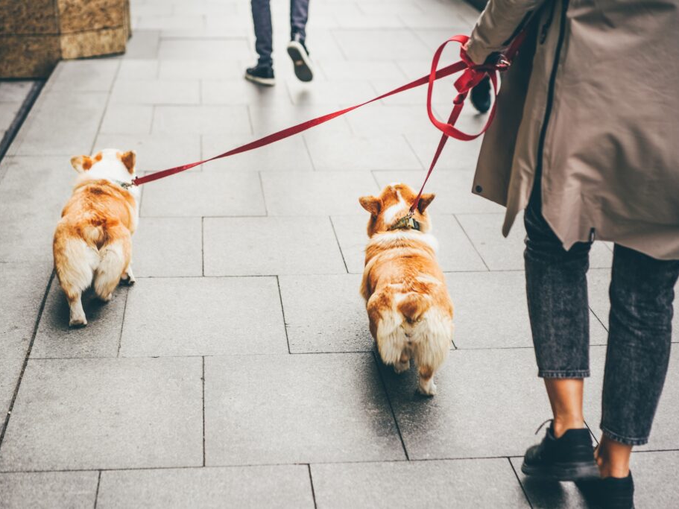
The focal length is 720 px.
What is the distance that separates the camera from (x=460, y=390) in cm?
313

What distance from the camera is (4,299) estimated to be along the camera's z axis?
11.8 feet

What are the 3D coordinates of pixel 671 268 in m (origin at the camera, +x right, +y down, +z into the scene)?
(1.00, 0.04, 2.15)

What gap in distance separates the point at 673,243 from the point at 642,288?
0.18 metres

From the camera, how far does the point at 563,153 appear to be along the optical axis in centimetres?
208

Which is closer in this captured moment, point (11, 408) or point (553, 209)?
point (553, 209)

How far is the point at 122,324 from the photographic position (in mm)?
3450

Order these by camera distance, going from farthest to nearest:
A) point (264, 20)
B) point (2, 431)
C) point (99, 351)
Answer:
point (264, 20), point (99, 351), point (2, 431)

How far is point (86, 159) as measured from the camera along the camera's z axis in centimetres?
373

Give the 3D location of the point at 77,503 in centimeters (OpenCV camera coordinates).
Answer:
(-89, 85, 245)

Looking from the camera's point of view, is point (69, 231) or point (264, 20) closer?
point (69, 231)

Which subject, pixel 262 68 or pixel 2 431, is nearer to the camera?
pixel 2 431

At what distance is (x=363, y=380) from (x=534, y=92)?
1550 mm

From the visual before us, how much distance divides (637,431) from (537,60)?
1212 millimetres

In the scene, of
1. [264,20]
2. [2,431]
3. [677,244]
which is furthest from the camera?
[264,20]

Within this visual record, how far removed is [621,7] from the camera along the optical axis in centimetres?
190

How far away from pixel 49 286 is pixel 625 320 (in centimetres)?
282

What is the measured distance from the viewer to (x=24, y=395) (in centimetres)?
295

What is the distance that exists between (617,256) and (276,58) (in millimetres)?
6048

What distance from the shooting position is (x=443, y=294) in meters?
2.89

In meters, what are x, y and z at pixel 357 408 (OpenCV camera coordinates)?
(0.07, 0.64, 2.99)

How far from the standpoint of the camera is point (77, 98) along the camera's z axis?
249 inches

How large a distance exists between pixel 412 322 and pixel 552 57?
116cm
